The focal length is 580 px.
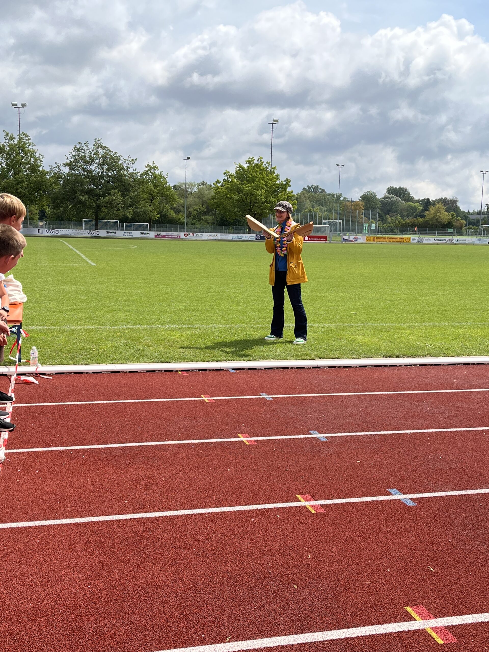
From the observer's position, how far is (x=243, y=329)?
10.8m

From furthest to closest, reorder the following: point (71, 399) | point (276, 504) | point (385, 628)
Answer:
point (71, 399) > point (276, 504) > point (385, 628)

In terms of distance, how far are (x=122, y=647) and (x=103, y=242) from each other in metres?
52.6

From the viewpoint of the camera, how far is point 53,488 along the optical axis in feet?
13.9

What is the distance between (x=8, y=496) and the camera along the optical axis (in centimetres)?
409

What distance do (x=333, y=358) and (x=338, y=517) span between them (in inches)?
189

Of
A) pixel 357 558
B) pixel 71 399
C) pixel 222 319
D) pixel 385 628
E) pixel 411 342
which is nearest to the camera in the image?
pixel 385 628

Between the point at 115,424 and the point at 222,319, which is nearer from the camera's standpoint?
the point at 115,424

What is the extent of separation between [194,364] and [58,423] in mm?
2655

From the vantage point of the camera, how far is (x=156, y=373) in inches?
301

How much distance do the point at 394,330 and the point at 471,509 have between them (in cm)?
710

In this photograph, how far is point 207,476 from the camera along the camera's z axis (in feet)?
14.8

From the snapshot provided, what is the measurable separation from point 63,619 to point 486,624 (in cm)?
211

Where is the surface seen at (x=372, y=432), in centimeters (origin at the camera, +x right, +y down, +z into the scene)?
(125, 104, 561)

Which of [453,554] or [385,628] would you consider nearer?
[385,628]

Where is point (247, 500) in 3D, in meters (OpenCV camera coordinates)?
(0.02, 1.25, 4.15)

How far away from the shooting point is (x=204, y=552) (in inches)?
137

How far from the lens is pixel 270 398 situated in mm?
6645

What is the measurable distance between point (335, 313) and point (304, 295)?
3131 millimetres

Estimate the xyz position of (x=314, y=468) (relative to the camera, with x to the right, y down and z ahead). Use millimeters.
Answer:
(573, 1163, 4727)

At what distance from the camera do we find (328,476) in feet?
15.1

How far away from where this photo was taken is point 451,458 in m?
5.03

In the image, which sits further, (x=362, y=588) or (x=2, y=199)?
(x=2, y=199)
